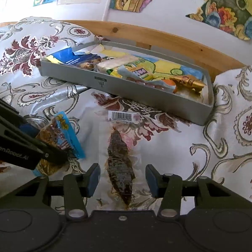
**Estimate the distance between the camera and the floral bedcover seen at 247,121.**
~7.3 inches.

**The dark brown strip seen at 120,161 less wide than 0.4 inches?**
No.

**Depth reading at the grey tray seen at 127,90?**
~9.6 inches.

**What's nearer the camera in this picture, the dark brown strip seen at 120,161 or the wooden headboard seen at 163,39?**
The dark brown strip.

